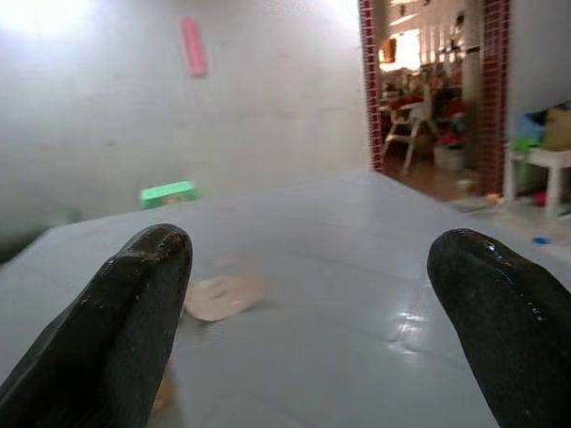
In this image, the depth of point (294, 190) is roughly 37 inches.
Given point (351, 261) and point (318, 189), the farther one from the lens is point (318, 189).
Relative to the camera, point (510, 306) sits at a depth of 3 inches.
